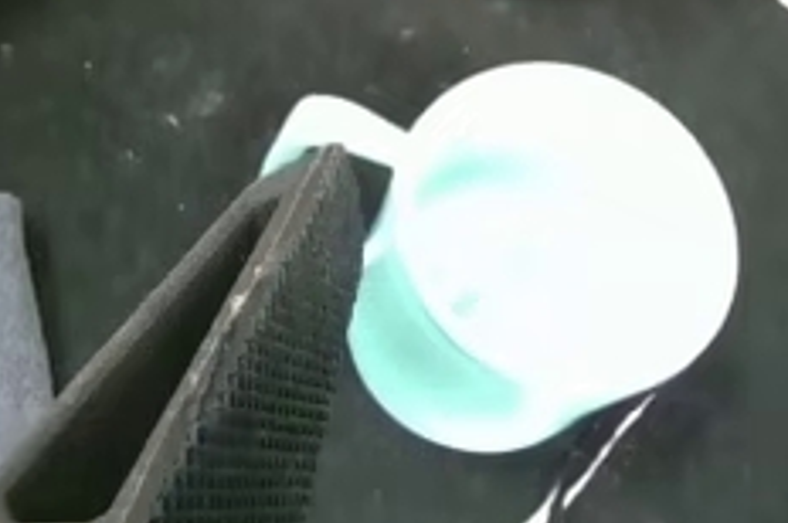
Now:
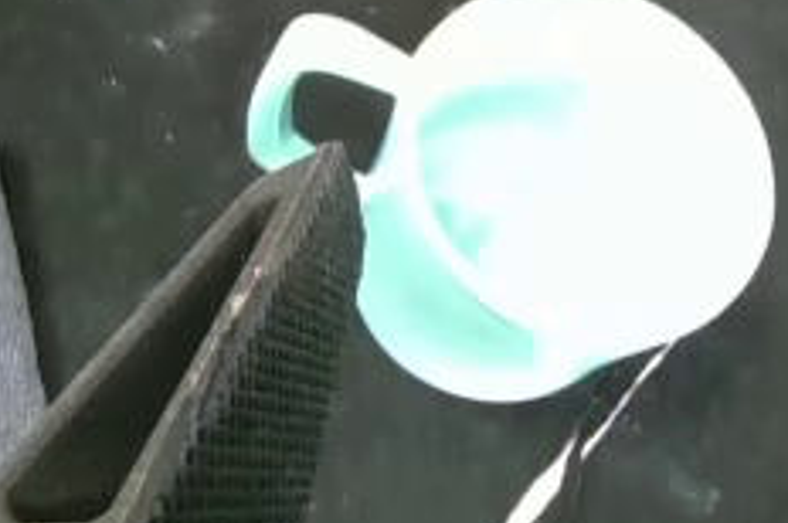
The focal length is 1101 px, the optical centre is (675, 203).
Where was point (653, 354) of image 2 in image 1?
[630, 408]
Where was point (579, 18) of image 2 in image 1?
[560, 97]
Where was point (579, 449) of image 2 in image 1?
[561, 499]
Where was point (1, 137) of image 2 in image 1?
[27, 207]
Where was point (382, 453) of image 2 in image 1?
[375, 502]
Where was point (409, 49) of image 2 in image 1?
[406, 126]
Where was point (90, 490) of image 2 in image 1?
on the gripper
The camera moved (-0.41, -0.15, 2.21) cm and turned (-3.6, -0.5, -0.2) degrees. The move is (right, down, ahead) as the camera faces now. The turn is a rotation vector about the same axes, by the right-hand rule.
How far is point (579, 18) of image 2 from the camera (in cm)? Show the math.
Match in image 1: (560, 97)
Lens distortion: small
With the camera's turn undone = (560, 97) rotated by (3.6, 0.5, 0.2) degrees = (569, 26)
Disparity in x = 569 - 579 = -10 px
Pixels from centre = 569 - 675 = -106 px
Depth = (focal length * move right - pixels from centre * move ahead) / disparity = (1101 * (-0.41) - (-106) * 2.21) / (-10) = (-451.41 - (-234.26)) / (-10) = -217.15 / (-10) = 21.7 cm
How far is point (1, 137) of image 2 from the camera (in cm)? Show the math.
Match in image 1: (27, 207)
Lens distortion: small
With the camera's turn undone = (27, 207) rotated by (3.6, 0.5, 0.2) degrees = (39, 136)
Disparity in x = 39 - 1 = 38 px
Pixels from centre = 39 - 675 = -636 px
Depth = (focal length * move right - pixels from centre * move ahead) / disparity = (1101 * (-0.41) - (-636) * 2.21) / 38 = (-451.41 - (-1405.56)) / 38 = 954.15 / 38 = 25.1 cm
